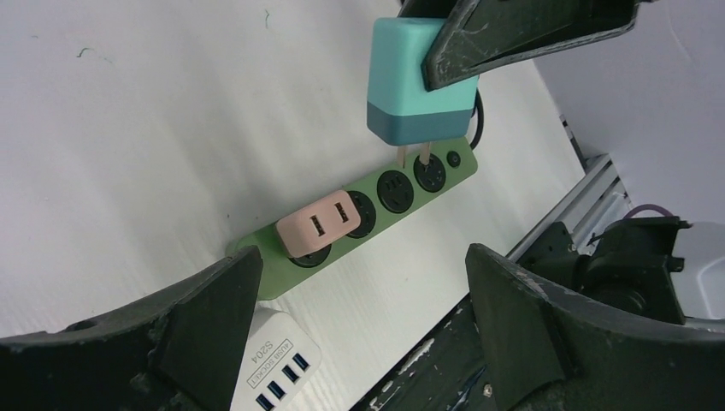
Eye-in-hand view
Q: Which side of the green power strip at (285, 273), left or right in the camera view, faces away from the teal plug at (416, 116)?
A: left
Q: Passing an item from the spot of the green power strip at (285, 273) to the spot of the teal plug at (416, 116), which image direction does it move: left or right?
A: right
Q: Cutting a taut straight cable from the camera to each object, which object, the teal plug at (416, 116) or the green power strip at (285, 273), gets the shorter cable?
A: the teal plug
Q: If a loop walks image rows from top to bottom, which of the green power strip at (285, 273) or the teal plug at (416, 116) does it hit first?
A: the teal plug
